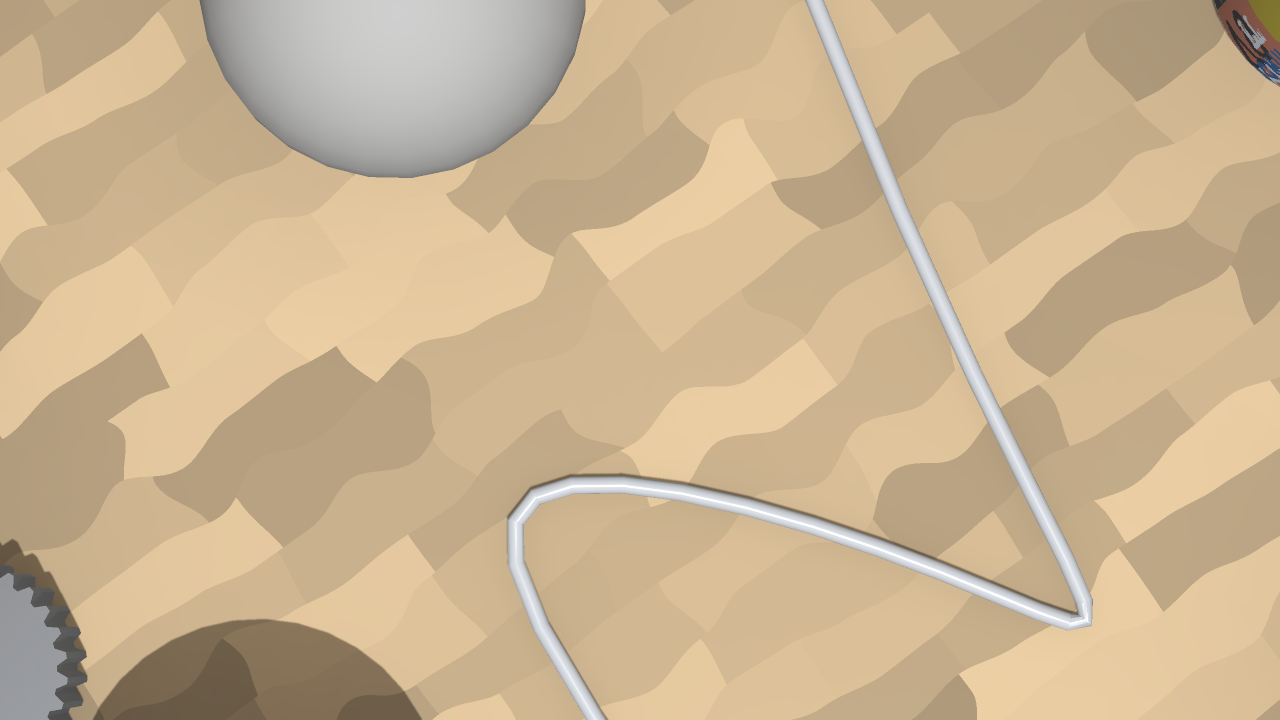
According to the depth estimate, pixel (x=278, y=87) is 0.586 m from the camera.
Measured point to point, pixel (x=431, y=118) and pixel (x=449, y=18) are 0.019 m apart.
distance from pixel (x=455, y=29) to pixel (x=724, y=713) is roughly 0.137 m
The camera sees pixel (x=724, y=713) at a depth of 0.630 m.
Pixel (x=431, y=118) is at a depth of 0.585 m.
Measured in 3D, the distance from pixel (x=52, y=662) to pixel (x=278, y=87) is 0.109 m.
